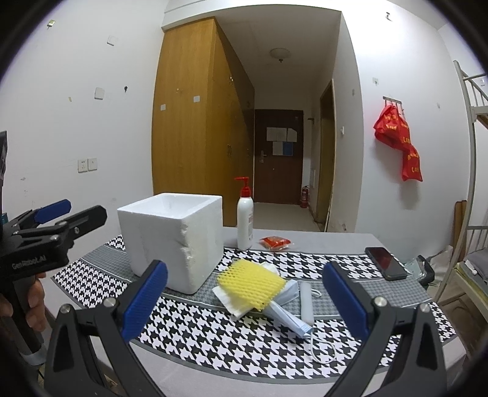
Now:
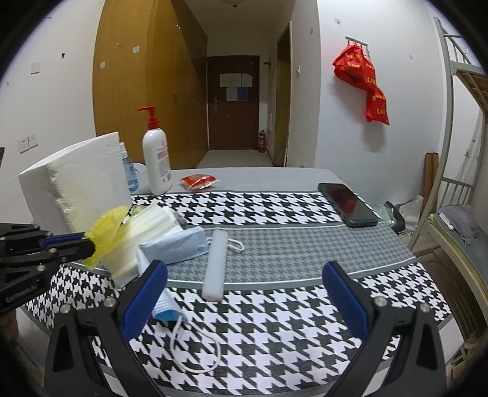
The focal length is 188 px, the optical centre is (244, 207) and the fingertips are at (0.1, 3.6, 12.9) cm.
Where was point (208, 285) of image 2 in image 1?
[305, 316]
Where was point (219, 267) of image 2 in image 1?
[309, 306]
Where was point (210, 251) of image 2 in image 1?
[301, 296]
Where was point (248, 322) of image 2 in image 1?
[329, 337]
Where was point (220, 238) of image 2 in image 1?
[306, 288]
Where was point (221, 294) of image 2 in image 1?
[313, 322]
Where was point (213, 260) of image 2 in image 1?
[305, 302]
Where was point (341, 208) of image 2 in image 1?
[381, 266]
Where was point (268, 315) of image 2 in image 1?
[341, 333]
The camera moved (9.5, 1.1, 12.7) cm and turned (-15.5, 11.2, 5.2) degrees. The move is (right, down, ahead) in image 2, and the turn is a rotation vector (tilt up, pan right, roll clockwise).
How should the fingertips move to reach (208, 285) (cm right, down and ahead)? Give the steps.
Same point in image 1: (305, 316)
Lens distortion: too large to triangulate
Estimated depth: about 18.6 cm
Right of the camera: about -3.9 cm
Down from the camera: about 8.3 cm
Offset = (right, down, depth) - fingertips = (-3.9, 8.3, 18.6) - (0.1, 3.6, 12.9) = (-4.0, 4.7, 5.7) cm
If I closed now, would that point be between the fingertips? no
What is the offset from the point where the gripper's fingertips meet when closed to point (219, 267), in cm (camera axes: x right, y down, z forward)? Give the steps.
Same point in image 1: (309, 306)
Lens distortion: too large to triangulate
Estimated depth: about 20.9 cm
Right of the camera: about -2.9 cm
Down from the camera: about 6.9 cm
Offset = (right, down, depth) - fingertips = (-2.9, 6.9, 20.9) - (0.1, 3.6, 12.9) = (-3.0, 3.3, 8.0) cm
If I closed now, would that point be between the fingertips? no
